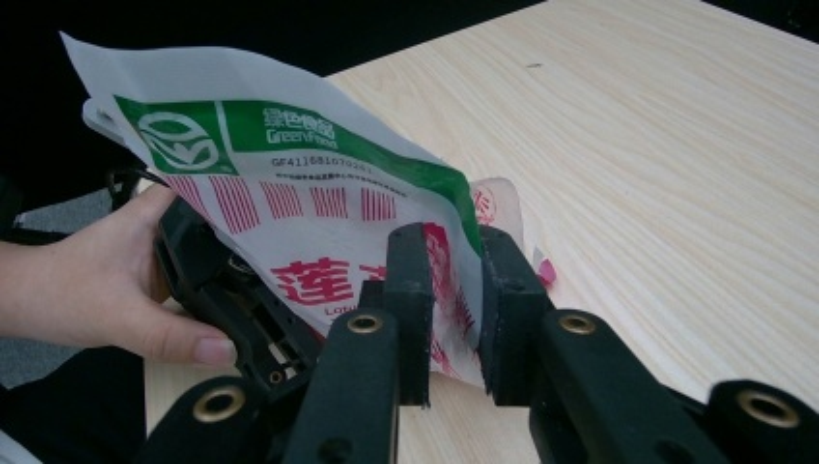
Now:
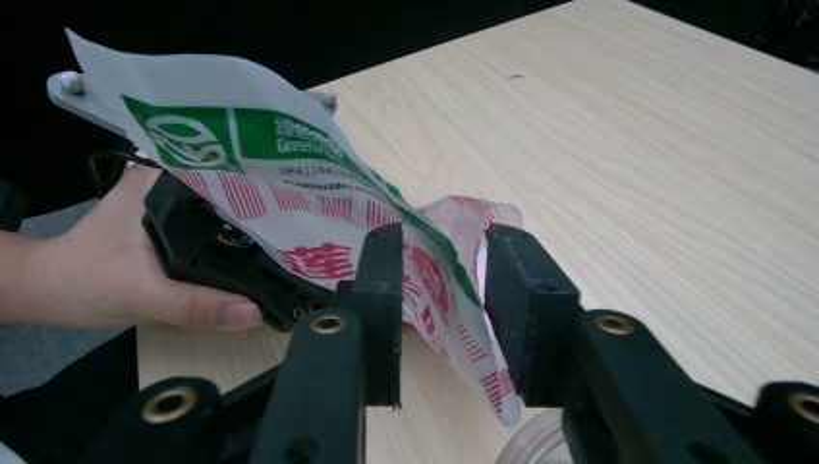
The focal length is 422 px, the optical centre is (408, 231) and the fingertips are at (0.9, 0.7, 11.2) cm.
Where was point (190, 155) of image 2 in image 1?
[181, 156]
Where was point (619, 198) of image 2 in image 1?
[645, 195]
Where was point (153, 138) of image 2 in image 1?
[146, 141]
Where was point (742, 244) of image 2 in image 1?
[779, 246]
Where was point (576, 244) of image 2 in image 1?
[598, 245]
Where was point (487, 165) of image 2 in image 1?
[504, 159]
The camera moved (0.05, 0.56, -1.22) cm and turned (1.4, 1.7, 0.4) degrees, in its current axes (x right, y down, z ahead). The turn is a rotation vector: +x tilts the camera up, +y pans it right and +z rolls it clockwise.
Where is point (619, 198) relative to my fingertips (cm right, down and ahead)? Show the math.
Match in image 1: (645, 195)
Lens distortion: small
Corrected for the turn = (645, 195) rotated by (-1.4, -1.7, -0.4) degrees = (628, 204)
Shift in x = 628 - 619 = 9 px, too small to triangulate
Depth ≈ 30.5 cm
Right of the camera = (x - centre x) × depth / focal length = (619 - 408) × 30.5 / 422 = 15.2 cm
Down from the camera = (y - centre y) × depth / focal length = (198 - 231) × 30.5 / 422 = -2.4 cm
From the fingertips = (right, down, depth) - fingertips = (15.2, -2.4, 30.5) - (0.9, 0.7, 11.2) = (14.3, -3.1, 19.3) cm
Between the fingers? no
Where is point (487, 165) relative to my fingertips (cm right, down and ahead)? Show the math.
Match in image 1: (504, 159)
Lens distortion: small
Corrected for the turn = (504, 159) rotated by (-1.4, -1.7, -0.4) degrees = (490, 169)
Shift in y = 169 - 165 = 4 px, too small to triangulate
Depth ≈ 34.2 cm
Right of the camera = (x - centre x) × depth / focal length = (487 - 408) × 34.2 / 422 = 6.4 cm
Down from the camera = (y - centre y) × depth / focal length = (165 - 231) × 34.2 / 422 = -5.3 cm
From the fingertips = (right, down, depth) - fingertips = (6.4, -5.3, 34.2) - (0.9, 0.7, 11.2) = (5.5, -6.0, 23.0) cm
Between the fingers? no
